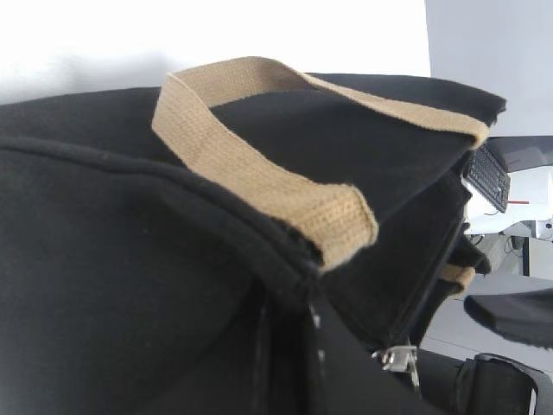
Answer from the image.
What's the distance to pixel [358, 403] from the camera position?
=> 6.4 cm
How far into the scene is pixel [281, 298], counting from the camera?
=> 8.8 cm
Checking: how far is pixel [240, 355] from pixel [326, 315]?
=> 1.8 cm
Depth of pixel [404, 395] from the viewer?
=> 6.8 cm
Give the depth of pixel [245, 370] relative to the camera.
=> 7.3 cm
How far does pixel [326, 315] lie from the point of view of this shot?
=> 8.3 cm
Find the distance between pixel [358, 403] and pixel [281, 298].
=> 2.8 cm
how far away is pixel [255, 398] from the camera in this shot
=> 6.5 cm
